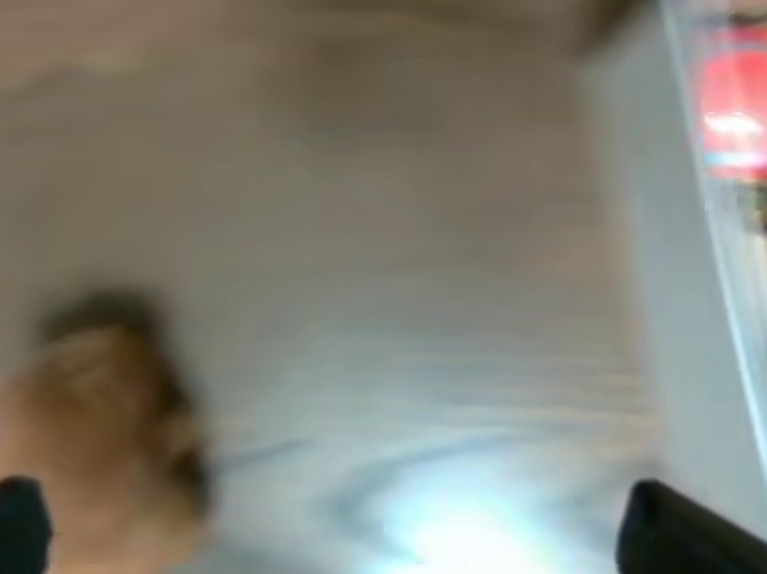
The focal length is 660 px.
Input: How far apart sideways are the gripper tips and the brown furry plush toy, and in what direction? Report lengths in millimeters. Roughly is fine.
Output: left 88mm
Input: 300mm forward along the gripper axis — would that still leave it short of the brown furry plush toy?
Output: no
